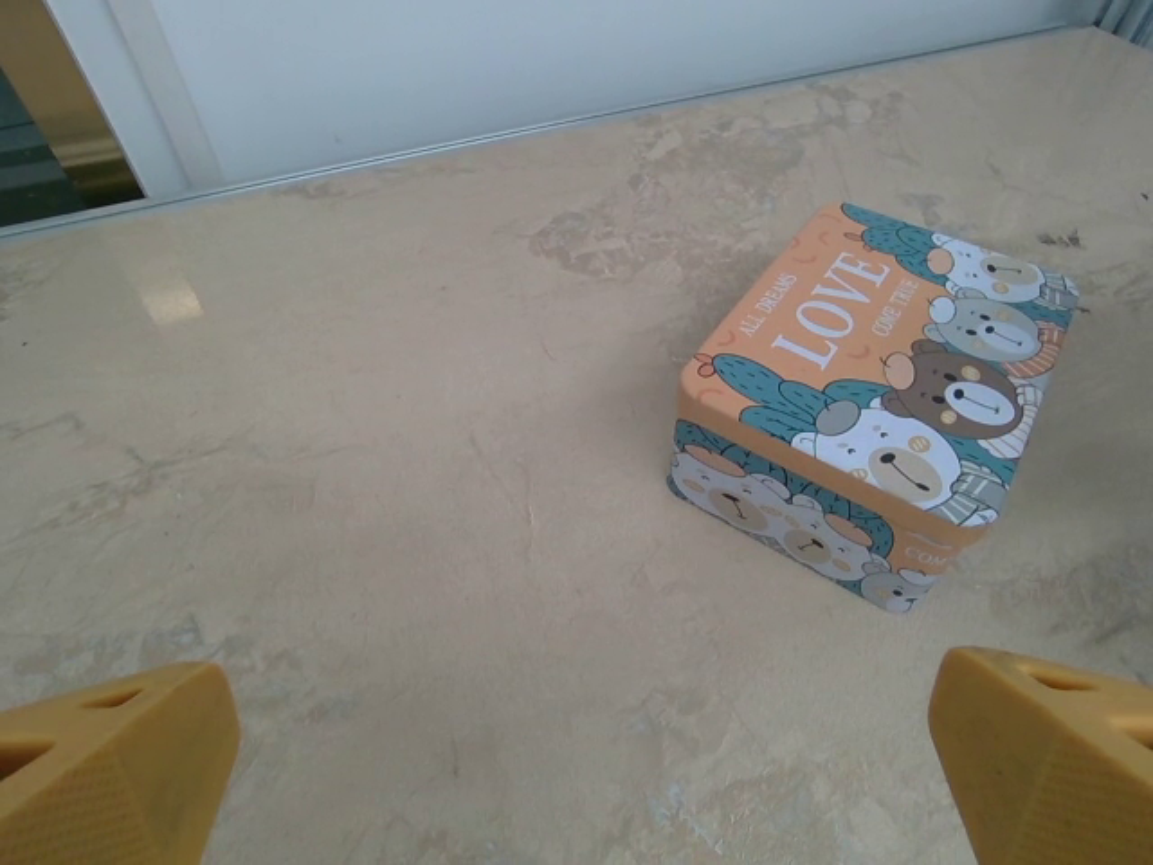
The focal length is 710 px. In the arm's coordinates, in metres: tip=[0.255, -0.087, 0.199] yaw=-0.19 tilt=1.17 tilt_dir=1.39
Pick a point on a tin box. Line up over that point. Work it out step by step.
Tin box: at (865, 415)
Spot straight below the gripper: below the picture
Error right in the picture ≈ 0.114 m
Error up in the picture ≈ 0.152 m
Picture right, in the arm's axes = (cos(yaw), sin(yaw)) = (cos(-0.19), sin(-0.19)) = (0.982, -0.189)
Picture up, in the arm's axes = (-sin(yaw), cos(yaw)) = (0.189, 0.982)
Move = error right * picture right + error up * picture up = 0.114 * (0.982, -0.189) + 0.152 * (0.189, 0.982) = (0.141, 0.128) m
Target = tip + move = (0.255, -0.087) + (0.141, 0.128) = (0.396, 0.041) m
Distance to move = sqrt(0.141^2 + 0.128^2) = 0.190 m
Lined up to begin with (within 0.02 m)? 0.190 >= 0.02, so no
